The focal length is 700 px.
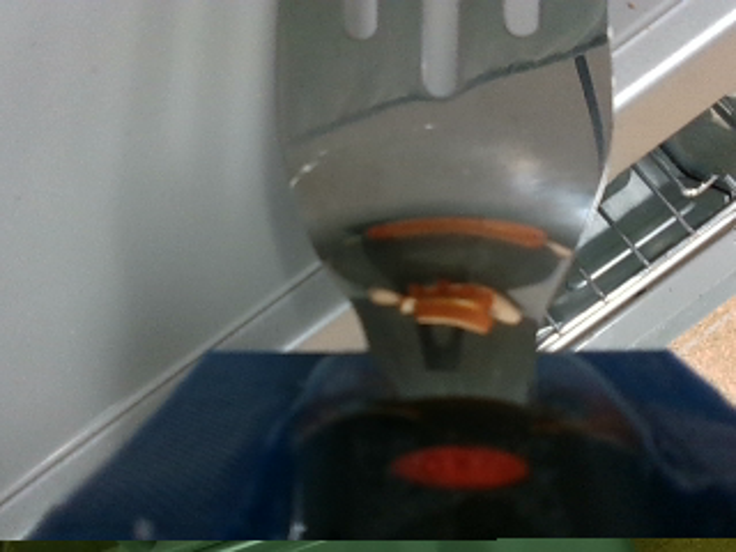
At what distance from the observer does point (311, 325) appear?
12.6cm

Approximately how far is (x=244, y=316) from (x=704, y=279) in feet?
0.741

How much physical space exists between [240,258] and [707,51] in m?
0.095

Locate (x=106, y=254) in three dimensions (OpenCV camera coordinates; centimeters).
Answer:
(-5.1, -0.4, 13.1)

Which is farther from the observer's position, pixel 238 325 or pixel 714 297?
pixel 714 297

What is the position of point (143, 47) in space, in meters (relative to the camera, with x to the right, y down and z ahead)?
(-0.046, -0.044, 0.138)

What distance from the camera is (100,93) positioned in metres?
0.137

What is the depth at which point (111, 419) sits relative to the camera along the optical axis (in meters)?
0.126

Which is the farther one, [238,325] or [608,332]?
[608,332]

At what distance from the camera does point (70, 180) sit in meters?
0.135

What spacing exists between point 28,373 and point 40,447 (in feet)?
0.044

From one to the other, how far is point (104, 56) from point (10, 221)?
37 millimetres

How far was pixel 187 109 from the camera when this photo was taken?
0.134 m

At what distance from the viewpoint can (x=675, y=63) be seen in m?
0.129

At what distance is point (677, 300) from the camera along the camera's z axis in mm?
288

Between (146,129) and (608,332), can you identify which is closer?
(146,129)

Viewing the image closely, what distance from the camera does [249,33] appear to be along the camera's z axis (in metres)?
0.135

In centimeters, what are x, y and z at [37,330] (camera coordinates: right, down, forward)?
(-6.3, 1.0, 13.0)

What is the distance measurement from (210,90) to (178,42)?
0.040 ft

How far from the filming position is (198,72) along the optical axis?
0.135 m
